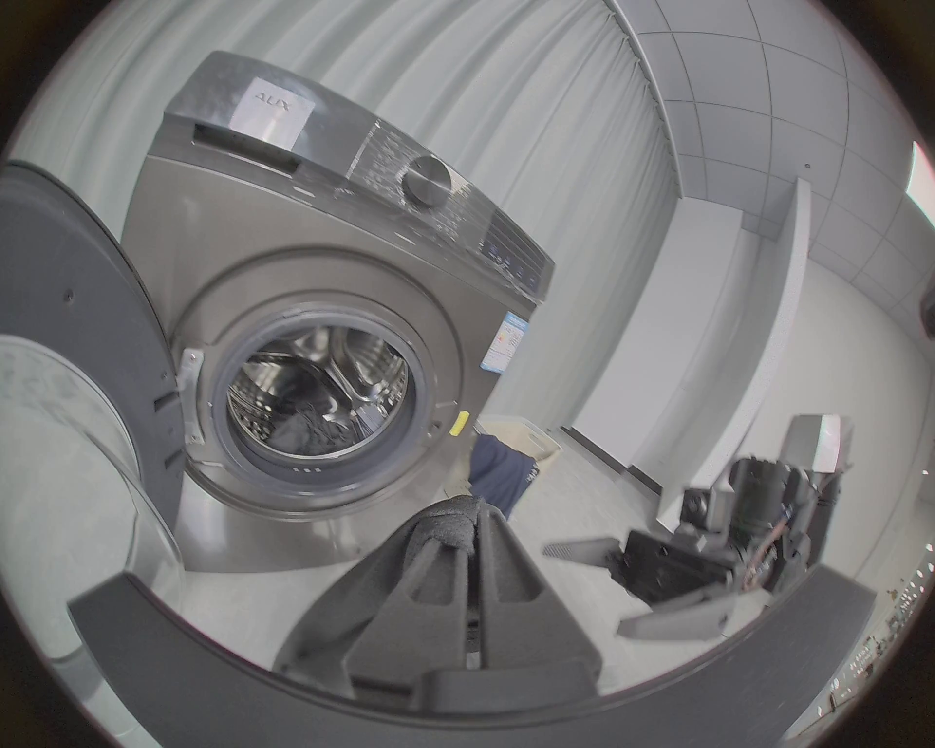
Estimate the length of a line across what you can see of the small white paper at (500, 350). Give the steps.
Real size ≈ 11.2 cm
Endpoints: (490, 371), (518, 317)
Apparent size = √((518 - 490)² + (371 - 317)²) = 61 px
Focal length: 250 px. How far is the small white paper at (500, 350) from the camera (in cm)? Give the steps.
Distance = focal length · real size / apparent size = 250 · 11.2 / 61 = 45.9 cm
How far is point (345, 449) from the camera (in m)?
0.47
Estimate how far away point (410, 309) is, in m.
0.34
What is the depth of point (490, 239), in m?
0.33
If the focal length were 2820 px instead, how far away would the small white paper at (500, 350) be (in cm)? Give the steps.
Distance = focal length · real size / apparent size = 2820 · 11.2 / 61 = 517.8 cm
